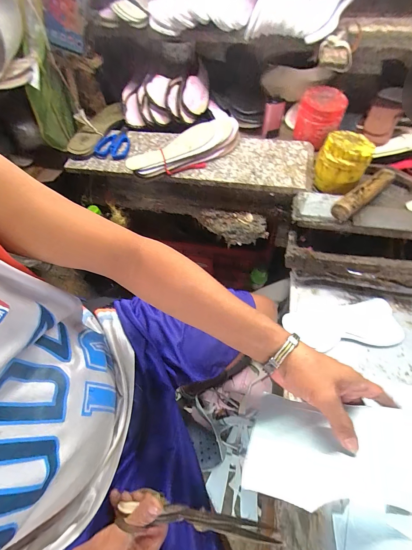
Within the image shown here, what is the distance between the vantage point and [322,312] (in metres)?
0.610

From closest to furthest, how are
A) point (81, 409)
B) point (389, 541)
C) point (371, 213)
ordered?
point (81, 409) < point (389, 541) < point (371, 213)

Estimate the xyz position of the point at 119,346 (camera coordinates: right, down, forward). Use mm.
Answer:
(-157, 129, 496)

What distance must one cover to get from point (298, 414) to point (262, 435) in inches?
2.12

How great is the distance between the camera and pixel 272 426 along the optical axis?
0.361 metres

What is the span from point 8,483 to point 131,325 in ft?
0.913

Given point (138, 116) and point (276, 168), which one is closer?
point (276, 168)

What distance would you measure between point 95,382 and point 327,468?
0.305 m

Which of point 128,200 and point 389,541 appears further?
point 128,200

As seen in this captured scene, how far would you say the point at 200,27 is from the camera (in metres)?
0.590

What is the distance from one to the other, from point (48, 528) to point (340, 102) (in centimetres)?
91.2

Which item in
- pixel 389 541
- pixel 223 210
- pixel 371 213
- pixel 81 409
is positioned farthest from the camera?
pixel 223 210

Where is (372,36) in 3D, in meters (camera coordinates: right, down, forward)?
(0.337, -0.481, 0.555)

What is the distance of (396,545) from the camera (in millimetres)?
410

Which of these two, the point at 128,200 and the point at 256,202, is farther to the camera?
the point at 128,200

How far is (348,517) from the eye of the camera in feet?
1.412

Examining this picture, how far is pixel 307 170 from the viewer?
0.601 metres

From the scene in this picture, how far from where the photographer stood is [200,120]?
2.228ft

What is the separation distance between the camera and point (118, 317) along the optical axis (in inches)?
20.47

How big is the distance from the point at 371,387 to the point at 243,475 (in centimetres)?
18.9

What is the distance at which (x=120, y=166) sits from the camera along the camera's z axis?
0.646 metres

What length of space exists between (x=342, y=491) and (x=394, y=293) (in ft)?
1.591

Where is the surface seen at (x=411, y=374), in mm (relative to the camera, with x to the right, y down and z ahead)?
(403, 195, 538)
